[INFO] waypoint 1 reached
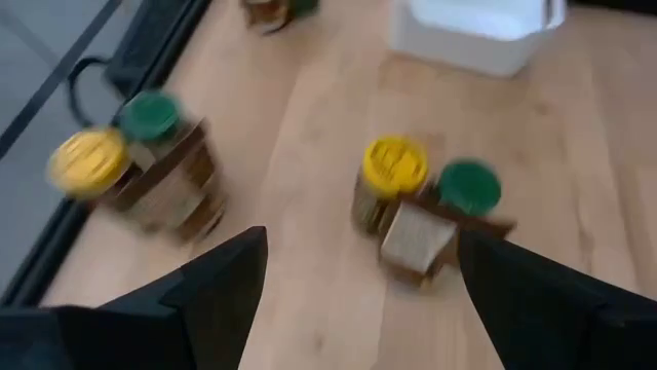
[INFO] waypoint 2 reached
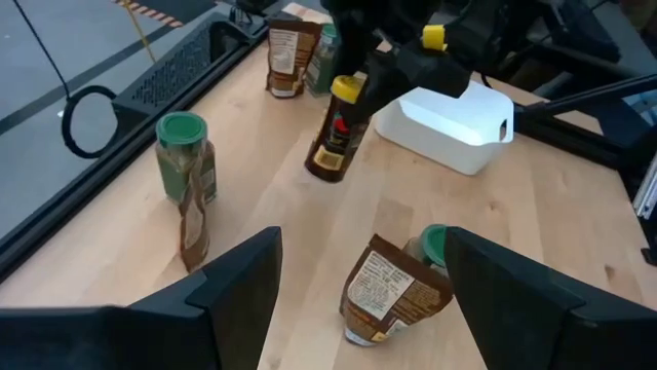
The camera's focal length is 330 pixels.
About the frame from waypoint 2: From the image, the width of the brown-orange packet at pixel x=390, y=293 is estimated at 70 mm.
